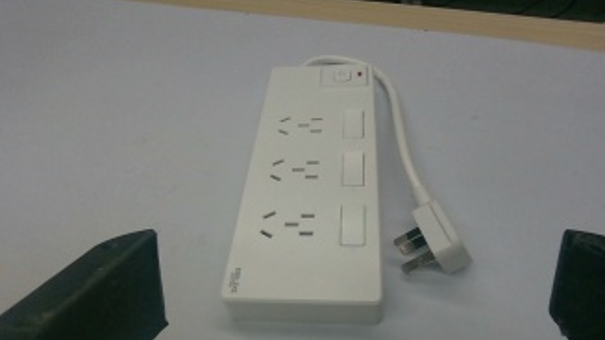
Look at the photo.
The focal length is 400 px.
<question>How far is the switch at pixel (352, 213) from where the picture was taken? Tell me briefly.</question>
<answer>About 0.238 meters.</answer>
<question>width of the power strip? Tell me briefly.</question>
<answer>Somewhere near 0.083 meters.</answer>
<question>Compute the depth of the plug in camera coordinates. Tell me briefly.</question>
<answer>The camera is 0.218 meters from the plug.</answer>
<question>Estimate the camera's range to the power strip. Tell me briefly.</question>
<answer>About 0.218 meters.</answer>
